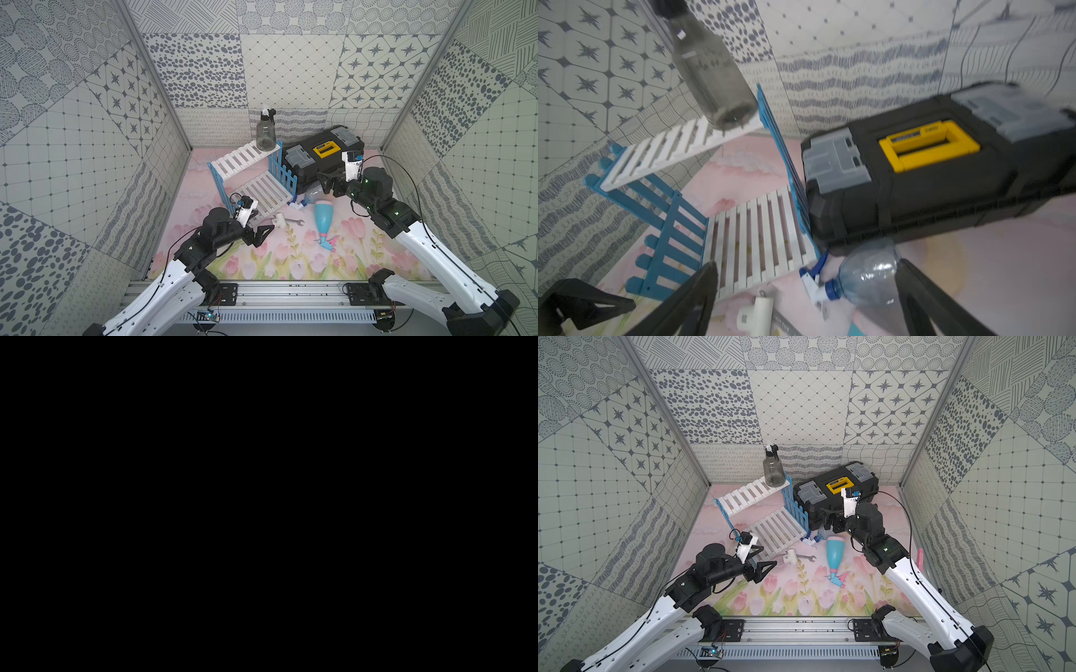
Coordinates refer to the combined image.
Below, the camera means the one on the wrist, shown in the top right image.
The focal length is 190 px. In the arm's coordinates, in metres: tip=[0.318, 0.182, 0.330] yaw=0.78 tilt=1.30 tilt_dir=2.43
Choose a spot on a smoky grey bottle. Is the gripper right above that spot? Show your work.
Smoky grey bottle: pixel (712, 79)
Spot straight below the gripper: (841, 325)
Gap right in the image ≈ -0.118 m
Gap up in the image ≈ 0.219 m
Image right, in the arm's axes = (cos(yaw), sin(yaw)) = (cos(0.78), sin(0.78)) = (0.711, 0.703)
Image up, in the arm's axes = (-sin(yaw), cos(yaw)) = (-0.703, 0.711)
Move = gap right · image right + gap up · image up = -0.118 · (0.711, 0.703) + 0.219 · (-0.703, 0.711) = (-0.238, 0.073) m
New position = tip + move = (0.318, 0.182) + (-0.238, 0.073) = (0.080, 0.255) m
Distance to move = √((-0.238)² + 0.073²) = 0.249 m
Lined up (within 0.02 m)? 0.249 ≥ 0.02, so no
